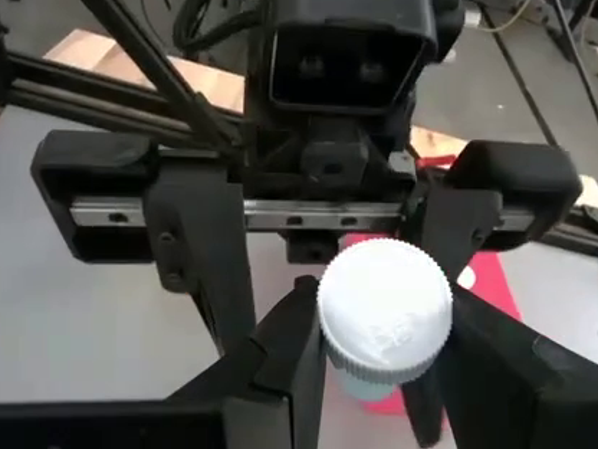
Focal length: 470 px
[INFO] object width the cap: 2.5 cm.
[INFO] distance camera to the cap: 9.2 cm.
